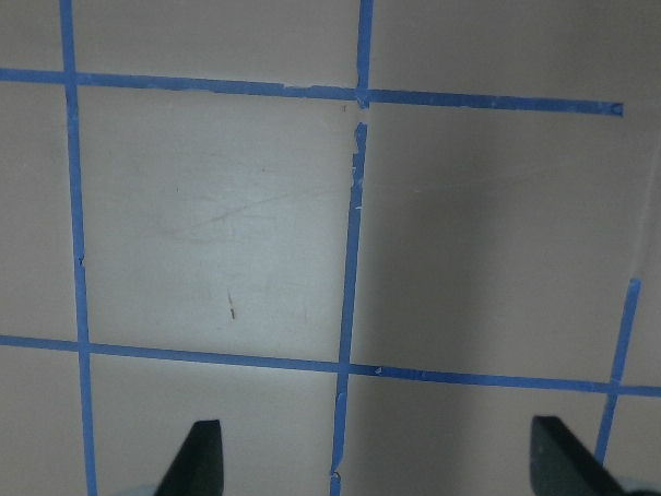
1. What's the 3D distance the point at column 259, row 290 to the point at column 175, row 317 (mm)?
82 millimeters
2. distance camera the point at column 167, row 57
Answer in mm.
405 millimeters
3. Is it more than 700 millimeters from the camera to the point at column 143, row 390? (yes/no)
no
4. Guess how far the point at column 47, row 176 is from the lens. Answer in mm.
434 millimeters
